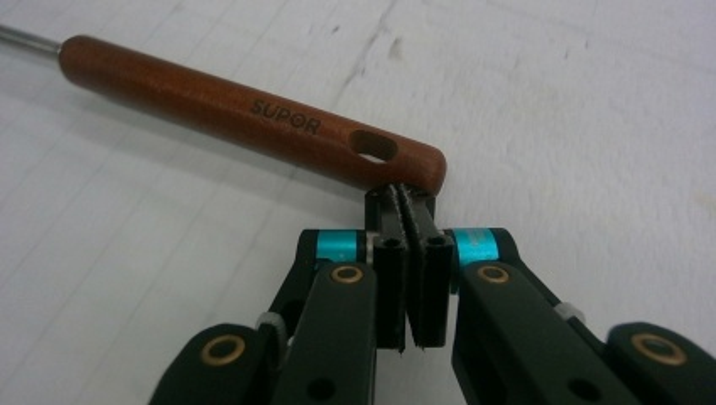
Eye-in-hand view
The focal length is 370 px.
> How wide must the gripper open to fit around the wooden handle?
0.7 inches or so.
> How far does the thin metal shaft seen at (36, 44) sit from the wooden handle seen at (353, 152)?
roughly 5.4 inches
